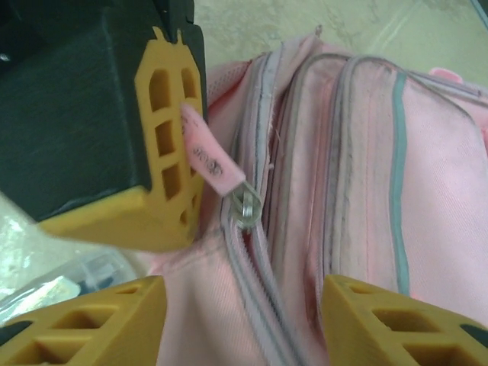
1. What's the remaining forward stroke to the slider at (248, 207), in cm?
2.0 centimetres
